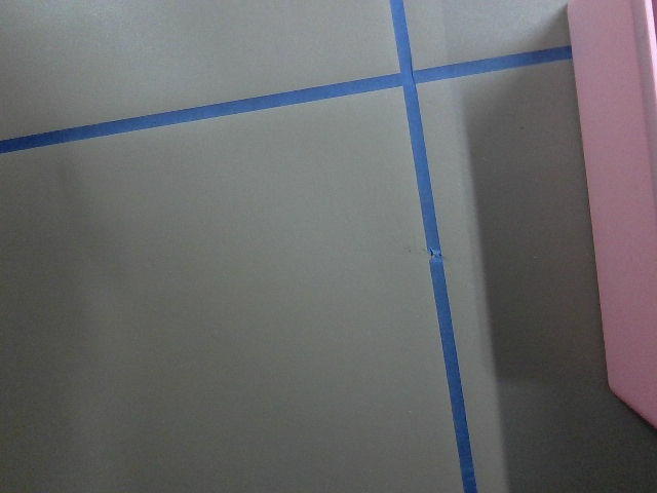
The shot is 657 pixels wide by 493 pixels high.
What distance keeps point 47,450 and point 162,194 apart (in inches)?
8.85

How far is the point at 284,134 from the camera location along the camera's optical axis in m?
0.365

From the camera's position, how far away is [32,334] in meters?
0.377

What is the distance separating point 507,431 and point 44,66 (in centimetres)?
45.6

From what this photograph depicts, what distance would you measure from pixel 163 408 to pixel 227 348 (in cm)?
7.0

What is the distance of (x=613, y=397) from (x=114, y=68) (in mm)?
457

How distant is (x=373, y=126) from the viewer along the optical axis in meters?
0.362

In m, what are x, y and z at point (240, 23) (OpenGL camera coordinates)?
(-0.067, 0.172, -0.363)

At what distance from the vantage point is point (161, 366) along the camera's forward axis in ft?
1.230

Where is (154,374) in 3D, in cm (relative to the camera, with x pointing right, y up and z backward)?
(-13.7, -9.8, -37.5)

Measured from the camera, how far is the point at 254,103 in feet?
1.197

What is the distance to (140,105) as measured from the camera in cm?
36.8

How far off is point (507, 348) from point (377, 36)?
10.08 inches

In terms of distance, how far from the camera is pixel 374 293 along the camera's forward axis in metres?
0.366

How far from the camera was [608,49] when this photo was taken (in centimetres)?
29.8

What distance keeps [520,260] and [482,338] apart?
0.066 m

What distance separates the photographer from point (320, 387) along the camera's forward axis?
1.215ft

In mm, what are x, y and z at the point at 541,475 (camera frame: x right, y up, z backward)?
(163, -173, -365)
